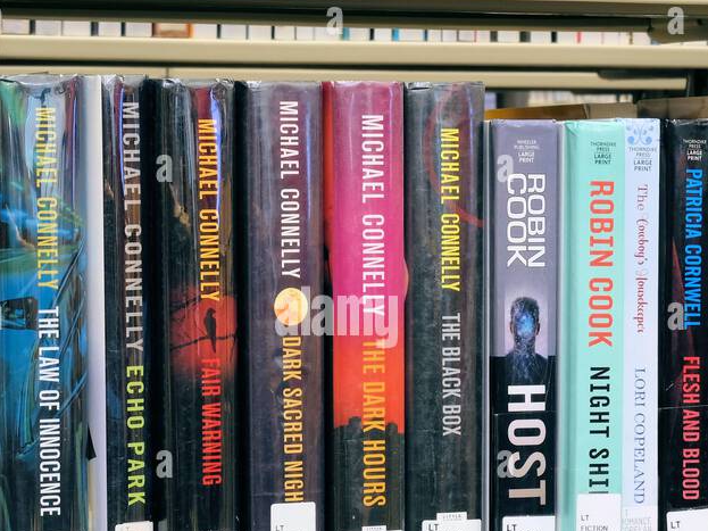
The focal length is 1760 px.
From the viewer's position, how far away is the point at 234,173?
1.13 metres

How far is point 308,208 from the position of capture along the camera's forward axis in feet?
3.72

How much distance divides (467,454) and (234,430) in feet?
0.52

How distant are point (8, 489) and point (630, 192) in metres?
0.46

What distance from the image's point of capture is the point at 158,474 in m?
1.11

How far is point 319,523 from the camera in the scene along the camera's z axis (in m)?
1.14

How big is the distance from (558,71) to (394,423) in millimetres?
1149

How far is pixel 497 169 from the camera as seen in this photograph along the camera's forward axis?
1180 millimetres

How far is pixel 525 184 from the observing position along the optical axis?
1.18 m

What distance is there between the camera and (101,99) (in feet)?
3.59

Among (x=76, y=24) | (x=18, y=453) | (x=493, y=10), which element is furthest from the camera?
(x=76, y=24)

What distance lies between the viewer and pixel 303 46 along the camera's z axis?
77.3 inches

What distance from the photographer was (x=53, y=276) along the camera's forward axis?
1.08 m

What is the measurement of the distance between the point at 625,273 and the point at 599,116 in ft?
0.73

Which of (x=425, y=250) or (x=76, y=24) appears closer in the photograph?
(x=425, y=250)

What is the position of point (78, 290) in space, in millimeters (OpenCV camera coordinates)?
(-170, 15, 1087)

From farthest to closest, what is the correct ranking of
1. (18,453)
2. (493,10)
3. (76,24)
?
(76,24)
(493,10)
(18,453)

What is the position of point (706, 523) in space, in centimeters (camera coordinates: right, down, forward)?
(25, 18, 122)

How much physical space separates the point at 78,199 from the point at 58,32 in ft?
4.49

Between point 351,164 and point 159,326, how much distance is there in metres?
0.16

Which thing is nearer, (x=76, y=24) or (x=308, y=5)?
(x=308, y=5)

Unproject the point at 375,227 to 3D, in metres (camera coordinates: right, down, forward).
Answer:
(0.01, -0.02, 1.15)
